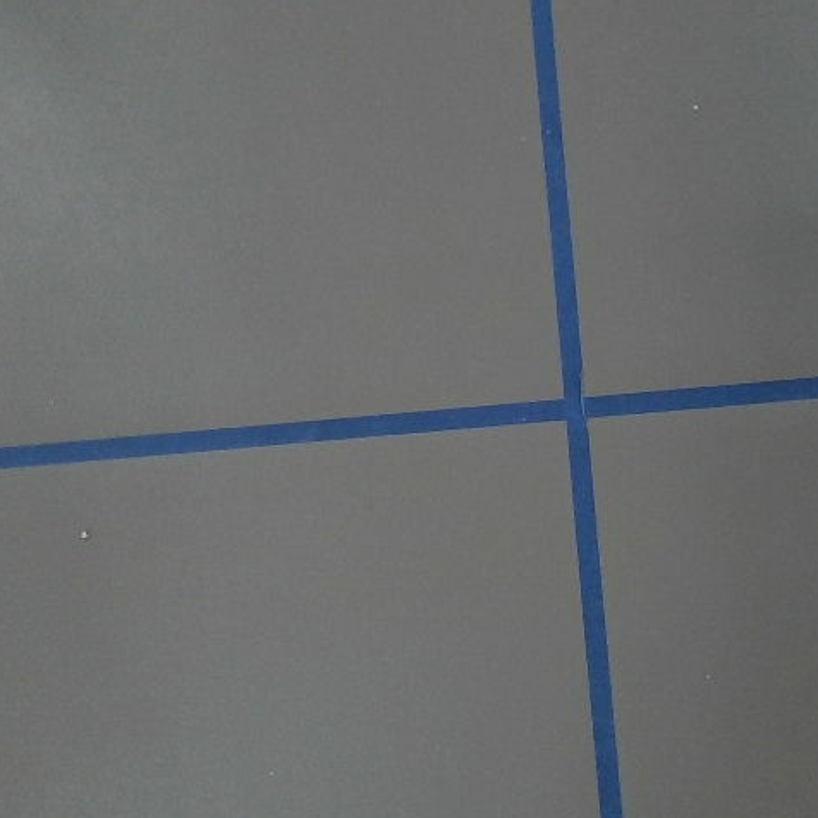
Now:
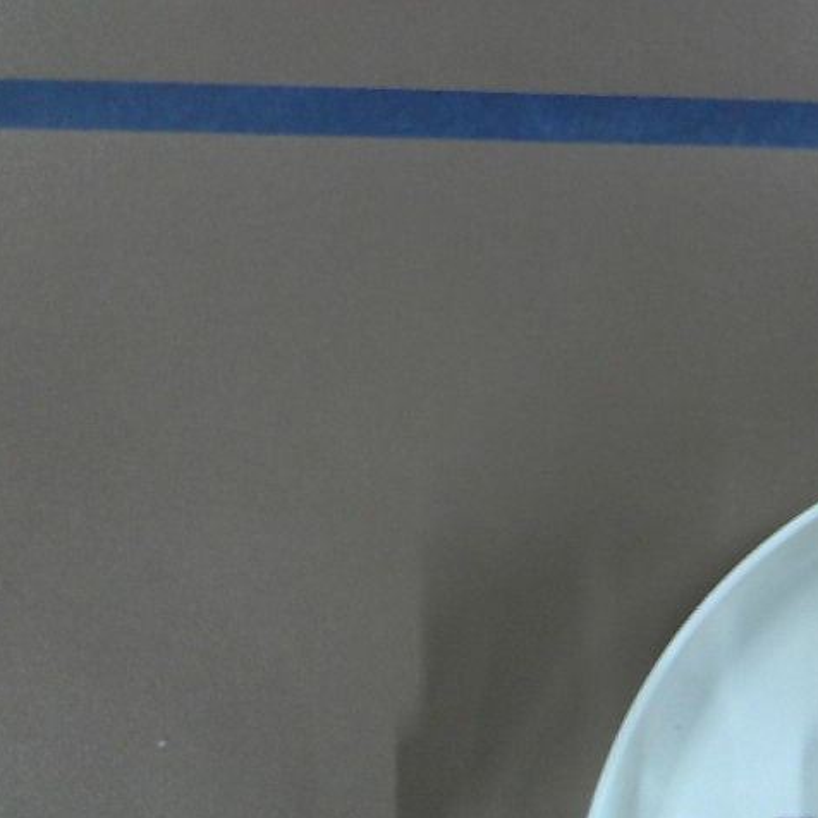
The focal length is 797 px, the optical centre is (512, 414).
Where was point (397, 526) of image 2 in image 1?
[792, 570]
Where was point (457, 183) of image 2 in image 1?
[799, 416]
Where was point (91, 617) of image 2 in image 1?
[662, 624]
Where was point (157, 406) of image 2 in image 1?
[680, 527]
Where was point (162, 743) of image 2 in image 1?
[699, 677]
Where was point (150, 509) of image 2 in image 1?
[682, 573]
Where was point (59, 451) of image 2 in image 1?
[639, 551]
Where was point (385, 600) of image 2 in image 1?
[791, 604]
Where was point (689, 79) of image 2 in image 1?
out of view
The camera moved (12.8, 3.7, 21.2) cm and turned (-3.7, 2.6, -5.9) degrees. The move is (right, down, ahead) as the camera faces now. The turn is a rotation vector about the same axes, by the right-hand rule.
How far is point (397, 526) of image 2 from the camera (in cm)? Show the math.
Same point in image 1: (792, 570)
Lens distortion: small
With the camera's turn undone = (792, 570) rotated by (3.7, -2.6, 5.9) degrees = (735, 541)
Parallax in x = 735 - 397 = 338 px
Pixels from centre = 735 - 512 = 223 px
Depth = (focal length · move right - pixels from centre · move ahead) / parallax = (797 · 12.8 - 223 · 21.2) / 338 = (10201.6 - 4727.6) / 338 = 5474 / 338 = 16.2 cm
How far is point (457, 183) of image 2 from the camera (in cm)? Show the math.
Same point in image 1: (799, 416)
Lens distortion: small
With the camera's turn undone = (799, 416) rotated by (3.7, -2.6, 5.9) degrees = (760, 392)
Parallax in x = 760 - 457 = 303 px
Pixels from centre = 760 - 512 = 248 px
Depth = (focal length · move right - pixels from centre · move ahead) / parallax = (797 · 12.8 - 248 · 21.2) / 303 = (10201.6 - 5257.6) / 303 = 4944 / 303 = 16.3 cm
